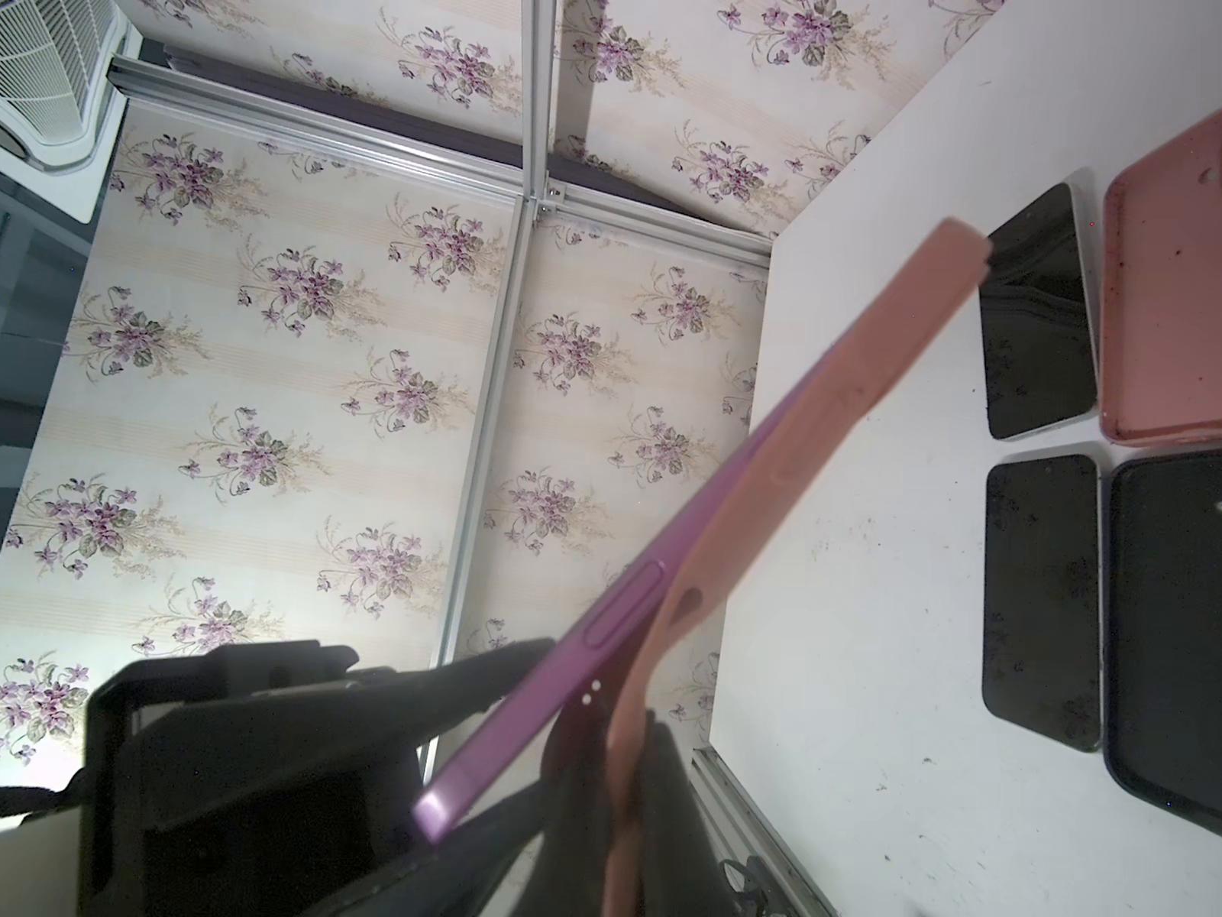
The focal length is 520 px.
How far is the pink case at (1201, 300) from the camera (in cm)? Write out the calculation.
Physical span ≈ 15.9 cm
Edges: (1191, 127), (1209, 439)
Span in pixels = sqrt((1209 - 1191)^2 + (439 - 127)^2) = 313 px
Distance from the camera = focal length * physical span / span in pixels = 520 * 15.9 / 313 = 26.4 cm
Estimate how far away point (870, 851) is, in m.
0.40
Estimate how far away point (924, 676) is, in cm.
38.1
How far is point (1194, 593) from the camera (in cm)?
23.4
